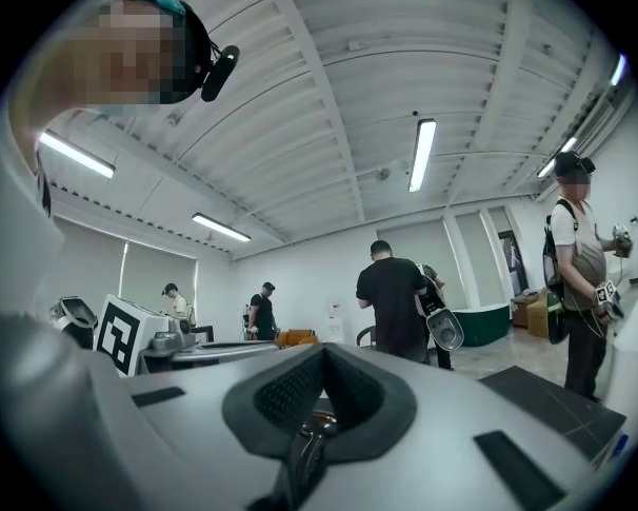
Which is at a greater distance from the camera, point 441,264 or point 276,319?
point 276,319

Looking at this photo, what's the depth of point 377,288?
about 1.13 m

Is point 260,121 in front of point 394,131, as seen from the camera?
yes

